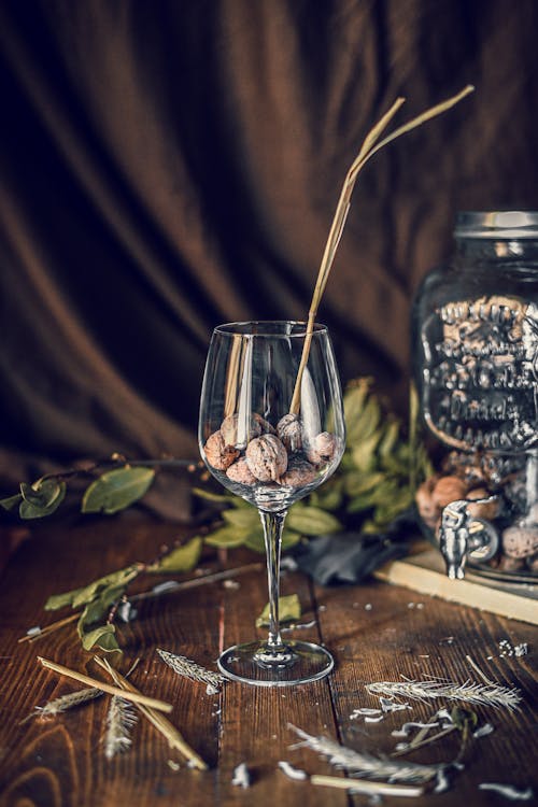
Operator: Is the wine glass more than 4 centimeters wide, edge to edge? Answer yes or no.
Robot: Yes.
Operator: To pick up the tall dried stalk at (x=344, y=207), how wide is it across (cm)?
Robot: 0.7 centimeters.
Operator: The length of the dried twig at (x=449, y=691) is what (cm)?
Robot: 9.1 centimeters.
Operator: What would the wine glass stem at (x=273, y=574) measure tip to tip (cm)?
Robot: 8.8 centimeters.
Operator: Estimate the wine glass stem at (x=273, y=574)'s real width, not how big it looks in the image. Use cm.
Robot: 0.7 centimeters.
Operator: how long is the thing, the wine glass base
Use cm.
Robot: 7.1 centimeters.
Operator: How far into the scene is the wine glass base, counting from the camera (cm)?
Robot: 93.4 centimeters.
